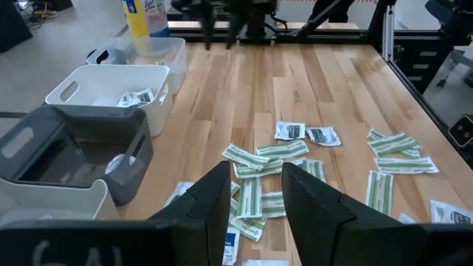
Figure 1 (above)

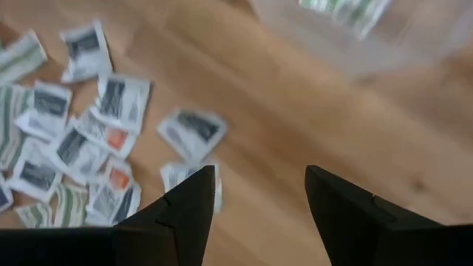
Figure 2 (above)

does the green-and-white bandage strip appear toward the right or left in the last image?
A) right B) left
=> B
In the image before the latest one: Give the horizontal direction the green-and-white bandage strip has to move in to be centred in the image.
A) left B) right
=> A
